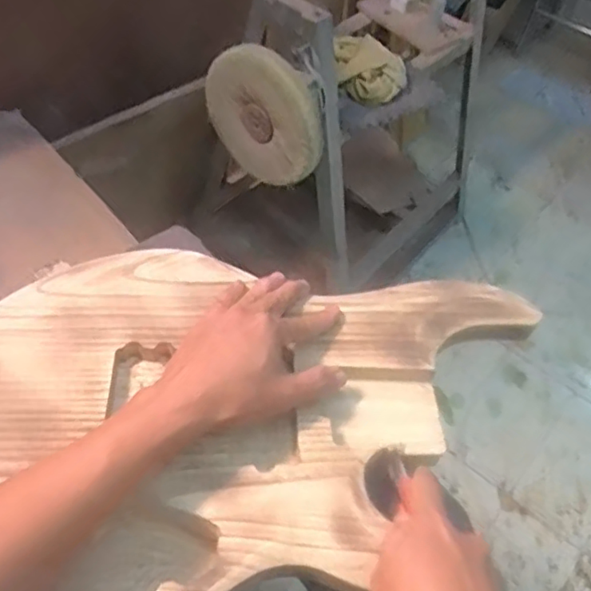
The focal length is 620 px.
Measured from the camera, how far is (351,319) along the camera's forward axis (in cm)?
53.5

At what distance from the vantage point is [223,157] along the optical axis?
1.618 metres

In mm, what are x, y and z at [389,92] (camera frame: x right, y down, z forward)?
(204, -443, 1348)

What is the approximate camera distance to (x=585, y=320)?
73.13 inches

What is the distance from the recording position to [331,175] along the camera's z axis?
135.2 centimetres

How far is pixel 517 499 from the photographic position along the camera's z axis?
152.3 centimetres

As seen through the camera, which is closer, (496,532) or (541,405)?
(496,532)

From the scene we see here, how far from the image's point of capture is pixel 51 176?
0.994 m

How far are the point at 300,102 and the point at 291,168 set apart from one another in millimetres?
129

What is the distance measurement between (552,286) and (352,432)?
1632mm

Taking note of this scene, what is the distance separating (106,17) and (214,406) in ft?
3.666

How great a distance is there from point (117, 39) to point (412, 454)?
1180 millimetres

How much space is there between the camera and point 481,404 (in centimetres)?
169.2

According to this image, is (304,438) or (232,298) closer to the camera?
(304,438)

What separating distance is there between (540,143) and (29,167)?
6.525 ft

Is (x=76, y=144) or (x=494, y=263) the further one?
(x=494, y=263)

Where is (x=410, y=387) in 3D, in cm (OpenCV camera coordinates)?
(9.6, 7.7, 52.0)

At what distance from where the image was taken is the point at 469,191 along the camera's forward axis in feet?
6.945

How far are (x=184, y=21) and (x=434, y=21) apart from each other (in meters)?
0.614

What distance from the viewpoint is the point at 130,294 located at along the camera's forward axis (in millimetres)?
533

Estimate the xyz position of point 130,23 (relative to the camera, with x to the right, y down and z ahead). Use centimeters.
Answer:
(-35.1, -57.8, 131.6)

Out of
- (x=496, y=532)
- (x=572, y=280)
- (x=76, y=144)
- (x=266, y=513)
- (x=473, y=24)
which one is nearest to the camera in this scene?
(x=266, y=513)

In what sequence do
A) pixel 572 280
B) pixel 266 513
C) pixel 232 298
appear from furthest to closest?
pixel 572 280, pixel 232 298, pixel 266 513
